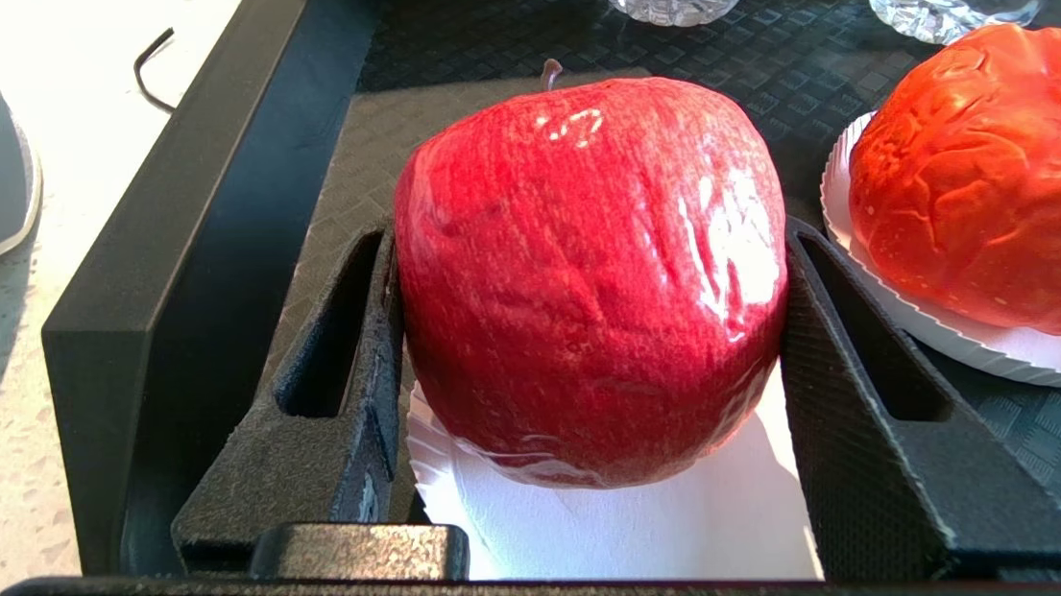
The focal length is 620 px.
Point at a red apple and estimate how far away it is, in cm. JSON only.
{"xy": [591, 210], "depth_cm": 8.3}
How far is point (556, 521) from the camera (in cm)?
12.8
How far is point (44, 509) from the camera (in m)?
0.141
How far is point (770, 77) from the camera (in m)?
0.242
